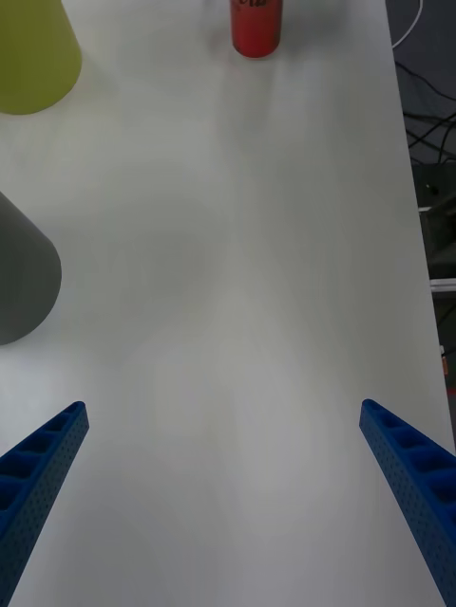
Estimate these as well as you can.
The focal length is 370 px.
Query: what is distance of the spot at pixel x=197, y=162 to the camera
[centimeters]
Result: approximately 46.5 cm
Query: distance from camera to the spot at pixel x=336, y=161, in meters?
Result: approximately 0.448 m
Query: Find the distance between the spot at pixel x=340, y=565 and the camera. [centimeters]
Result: approximately 35.4 cm
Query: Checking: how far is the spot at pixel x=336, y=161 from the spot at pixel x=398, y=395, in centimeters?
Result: approximately 27.7 cm
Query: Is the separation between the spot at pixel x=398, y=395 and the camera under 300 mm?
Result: no
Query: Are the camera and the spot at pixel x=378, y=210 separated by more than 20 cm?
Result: yes
